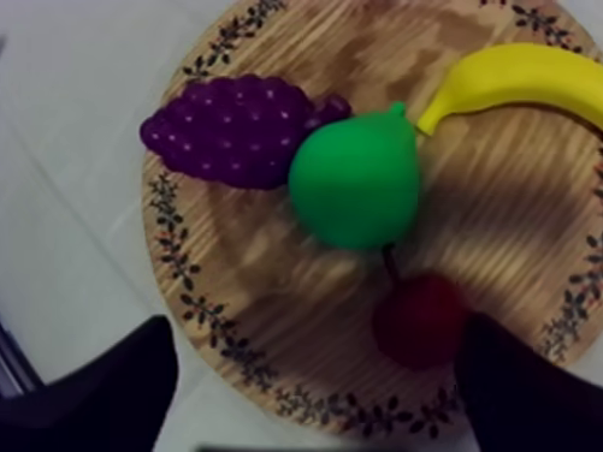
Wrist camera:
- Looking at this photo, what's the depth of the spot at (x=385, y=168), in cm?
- 20.7 centimetres
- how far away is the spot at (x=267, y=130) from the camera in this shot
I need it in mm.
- 233 millimetres
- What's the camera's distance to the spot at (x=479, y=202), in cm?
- 24.2 centimetres
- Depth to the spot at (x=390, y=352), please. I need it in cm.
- 21.7 centimetres
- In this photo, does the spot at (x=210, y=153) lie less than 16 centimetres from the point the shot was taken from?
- nope
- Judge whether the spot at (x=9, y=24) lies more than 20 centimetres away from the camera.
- yep
